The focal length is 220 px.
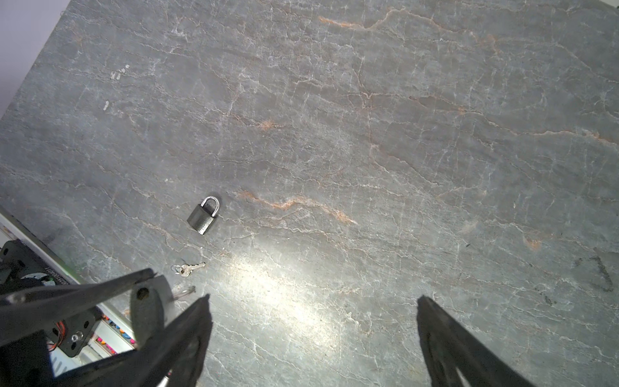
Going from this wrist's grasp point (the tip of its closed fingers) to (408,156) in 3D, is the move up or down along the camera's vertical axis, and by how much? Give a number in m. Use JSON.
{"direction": "up", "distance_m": 0.089}

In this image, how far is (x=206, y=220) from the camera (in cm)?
31.0

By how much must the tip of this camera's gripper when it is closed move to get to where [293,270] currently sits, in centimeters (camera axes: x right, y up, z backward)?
(-2.6, -5.9, -20.8)

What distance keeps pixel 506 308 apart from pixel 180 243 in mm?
448

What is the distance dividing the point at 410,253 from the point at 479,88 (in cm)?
22.7

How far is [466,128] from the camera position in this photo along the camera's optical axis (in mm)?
291

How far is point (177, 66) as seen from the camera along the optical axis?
1.128 feet

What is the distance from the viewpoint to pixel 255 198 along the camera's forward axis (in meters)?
0.316

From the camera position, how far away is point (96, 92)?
0.357 meters

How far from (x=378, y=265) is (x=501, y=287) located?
152 millimetres

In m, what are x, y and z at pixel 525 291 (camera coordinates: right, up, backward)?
(0.265, -0.123, -0.271)

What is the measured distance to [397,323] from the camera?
0.284 metres

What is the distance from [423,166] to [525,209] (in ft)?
0.438

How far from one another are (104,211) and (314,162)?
1.114ft

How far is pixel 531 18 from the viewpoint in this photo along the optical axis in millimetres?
292

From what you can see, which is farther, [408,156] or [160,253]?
[160,253]

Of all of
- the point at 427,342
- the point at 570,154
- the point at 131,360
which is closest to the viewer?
the point at 131,360

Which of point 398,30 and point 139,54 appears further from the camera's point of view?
point 139,54

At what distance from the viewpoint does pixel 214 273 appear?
0.315 meters

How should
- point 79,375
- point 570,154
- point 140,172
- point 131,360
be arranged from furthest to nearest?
point 140,172 → point 570,154 → point 79,375 → point 131,360

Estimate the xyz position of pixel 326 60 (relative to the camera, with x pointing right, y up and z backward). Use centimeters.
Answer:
(2.0, 17.2, -31.8)

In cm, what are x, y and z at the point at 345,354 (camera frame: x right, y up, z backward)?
(4.2, -20.9, -28.8)

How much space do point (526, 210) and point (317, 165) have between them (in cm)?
27.5

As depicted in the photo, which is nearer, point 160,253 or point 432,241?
point 432,241

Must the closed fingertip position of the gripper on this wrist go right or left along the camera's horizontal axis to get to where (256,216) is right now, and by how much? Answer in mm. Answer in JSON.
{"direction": "left", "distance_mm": 81}

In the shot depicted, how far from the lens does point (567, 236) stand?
270 mm

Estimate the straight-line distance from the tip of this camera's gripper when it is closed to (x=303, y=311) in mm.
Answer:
231
